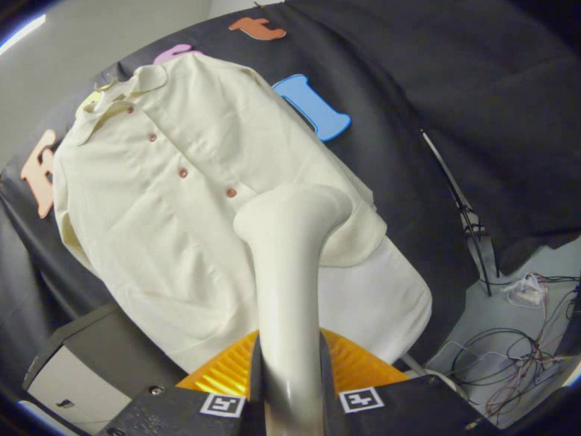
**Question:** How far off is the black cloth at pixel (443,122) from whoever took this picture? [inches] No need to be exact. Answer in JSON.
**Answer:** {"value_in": 27}

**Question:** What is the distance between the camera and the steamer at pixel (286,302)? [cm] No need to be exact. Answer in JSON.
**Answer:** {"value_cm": 12}

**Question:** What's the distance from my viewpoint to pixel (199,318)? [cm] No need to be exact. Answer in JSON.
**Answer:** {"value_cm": 29}

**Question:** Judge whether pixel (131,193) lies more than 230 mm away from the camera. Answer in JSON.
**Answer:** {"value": true}

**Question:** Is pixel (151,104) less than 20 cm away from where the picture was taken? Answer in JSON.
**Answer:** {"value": false}

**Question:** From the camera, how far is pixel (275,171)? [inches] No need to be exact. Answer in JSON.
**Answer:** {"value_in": 14}

